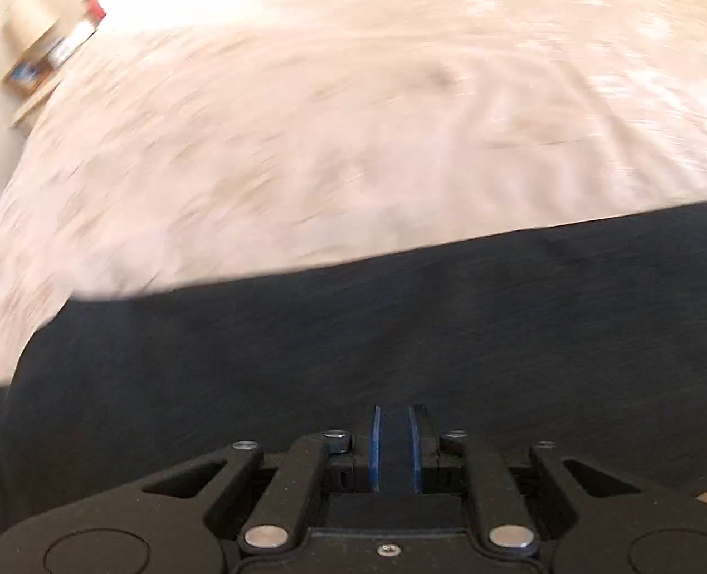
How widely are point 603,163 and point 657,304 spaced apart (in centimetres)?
9.7

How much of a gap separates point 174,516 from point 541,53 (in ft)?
1.22

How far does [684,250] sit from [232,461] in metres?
0.25

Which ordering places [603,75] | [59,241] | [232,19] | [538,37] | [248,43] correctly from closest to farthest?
1. [603,75]
2. [538,37]
3. [59,241]
4. [248,43]
5. [232,19]

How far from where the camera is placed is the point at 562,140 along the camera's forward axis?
9.28 inches

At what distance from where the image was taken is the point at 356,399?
0.21m

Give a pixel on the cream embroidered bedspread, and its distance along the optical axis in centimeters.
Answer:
(330, 149), 28.7 centimeters

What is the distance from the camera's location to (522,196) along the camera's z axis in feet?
0.75

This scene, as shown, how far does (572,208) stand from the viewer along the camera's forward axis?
0.22 meters

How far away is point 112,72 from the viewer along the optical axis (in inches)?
22.71

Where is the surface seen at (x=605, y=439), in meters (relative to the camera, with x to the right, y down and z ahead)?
(0.117, 0.070, 0.157)

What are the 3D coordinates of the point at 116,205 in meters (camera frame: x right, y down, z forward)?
(-0.225, -0.080, 0.340)

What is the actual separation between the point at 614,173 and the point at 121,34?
1.05 metres

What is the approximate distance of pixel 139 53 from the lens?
574 millimetres

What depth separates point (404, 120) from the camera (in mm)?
280

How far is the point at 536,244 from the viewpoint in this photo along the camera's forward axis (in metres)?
0.21

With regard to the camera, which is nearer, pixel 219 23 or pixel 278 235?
pixel 278 235

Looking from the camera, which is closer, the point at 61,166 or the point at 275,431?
the point at 275,431
